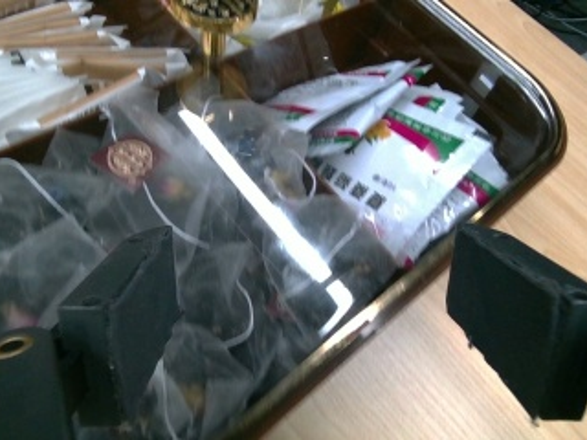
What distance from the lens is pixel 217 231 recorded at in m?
0.135

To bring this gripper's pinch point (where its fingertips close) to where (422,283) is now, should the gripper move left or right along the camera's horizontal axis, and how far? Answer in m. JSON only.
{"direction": "right", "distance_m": 0.039}

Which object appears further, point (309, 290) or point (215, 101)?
point (215, 101)

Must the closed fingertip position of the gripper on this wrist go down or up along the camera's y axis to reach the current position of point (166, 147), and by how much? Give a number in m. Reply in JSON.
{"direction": "up", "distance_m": 0.035}

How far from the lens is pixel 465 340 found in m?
0.197

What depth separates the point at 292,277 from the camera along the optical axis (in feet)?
0.457

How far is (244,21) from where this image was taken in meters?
0.146

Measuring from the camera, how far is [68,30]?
0.604ft

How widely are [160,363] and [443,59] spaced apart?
21.4 cm

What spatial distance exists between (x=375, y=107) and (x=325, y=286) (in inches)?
3.41

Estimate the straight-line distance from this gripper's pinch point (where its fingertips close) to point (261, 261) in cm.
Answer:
3.0

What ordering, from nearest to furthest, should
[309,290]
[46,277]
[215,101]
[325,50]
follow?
1. [46,277]
2. [309,290]
3. [215,101]
4. [325,50]

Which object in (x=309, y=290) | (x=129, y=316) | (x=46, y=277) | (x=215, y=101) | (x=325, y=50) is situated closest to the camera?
(x=129, y=316)

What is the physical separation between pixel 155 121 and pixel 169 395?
0.318 ft

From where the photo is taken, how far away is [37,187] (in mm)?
127

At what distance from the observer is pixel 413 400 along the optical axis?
0.587ft

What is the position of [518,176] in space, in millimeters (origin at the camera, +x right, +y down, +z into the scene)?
(93, -18, 168)

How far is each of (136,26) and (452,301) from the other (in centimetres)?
19.7

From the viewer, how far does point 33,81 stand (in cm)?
14.8

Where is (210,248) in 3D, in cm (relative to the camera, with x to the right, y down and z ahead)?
(-2.8, 0.9, 13.1)

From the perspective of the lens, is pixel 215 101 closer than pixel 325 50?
Yes

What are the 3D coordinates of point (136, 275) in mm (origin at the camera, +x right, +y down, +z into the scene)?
(-29, 10, 72)

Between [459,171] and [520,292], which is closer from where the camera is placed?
[520,292]

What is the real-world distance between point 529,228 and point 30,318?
0.824 feet

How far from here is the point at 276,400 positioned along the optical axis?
110 mm

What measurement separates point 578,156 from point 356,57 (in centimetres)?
16.7

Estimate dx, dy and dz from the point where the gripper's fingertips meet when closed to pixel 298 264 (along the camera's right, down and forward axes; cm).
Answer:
(-0.3, 0.7, 2.8)
